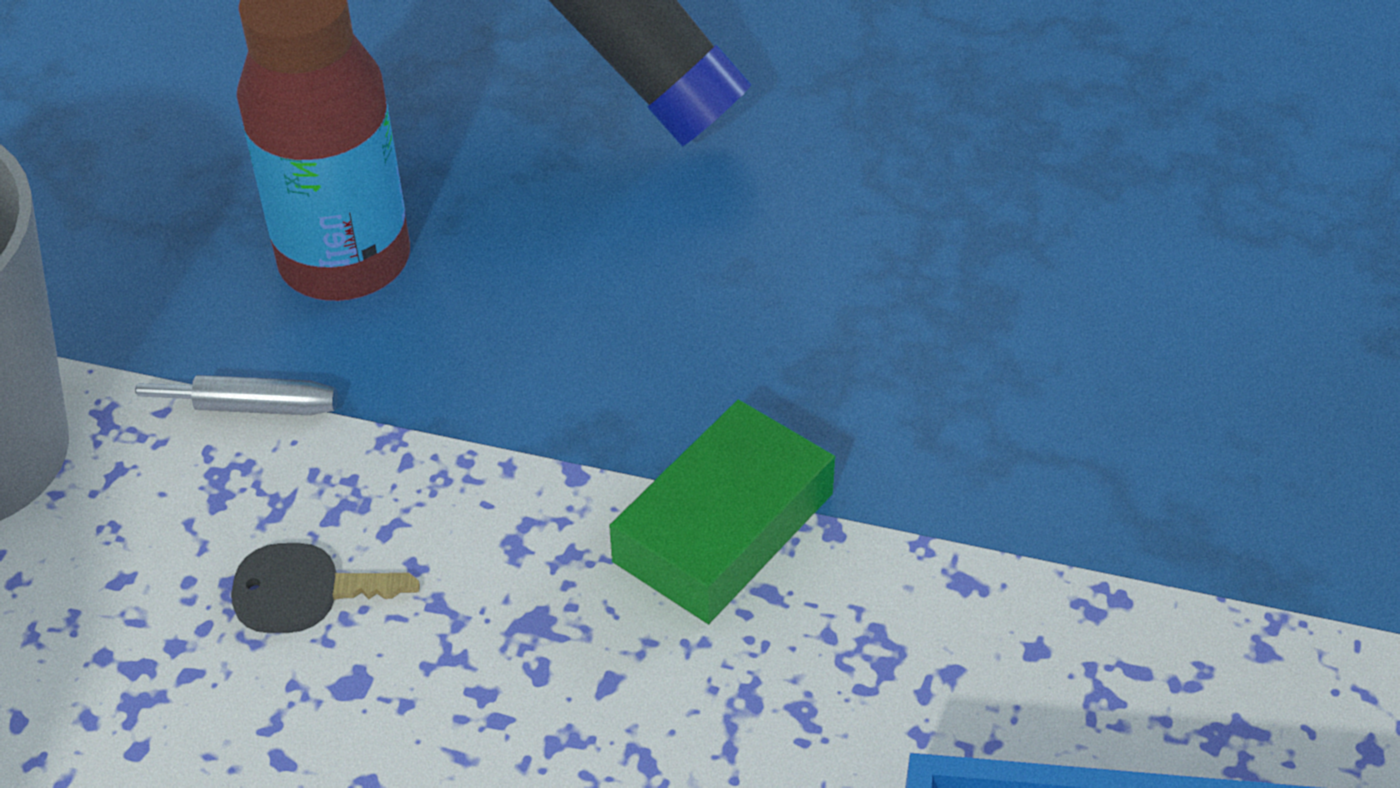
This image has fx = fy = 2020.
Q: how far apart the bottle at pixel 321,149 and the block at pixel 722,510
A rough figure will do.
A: 16 centimeters
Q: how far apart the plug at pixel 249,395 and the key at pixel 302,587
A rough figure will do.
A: 7 centimeters
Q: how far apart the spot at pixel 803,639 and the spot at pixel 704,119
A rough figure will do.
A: 18 centimeters
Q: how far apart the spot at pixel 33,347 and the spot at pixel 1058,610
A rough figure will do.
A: 28 centimeters
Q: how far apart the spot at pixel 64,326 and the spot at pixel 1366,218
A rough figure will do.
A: 41 centimeters
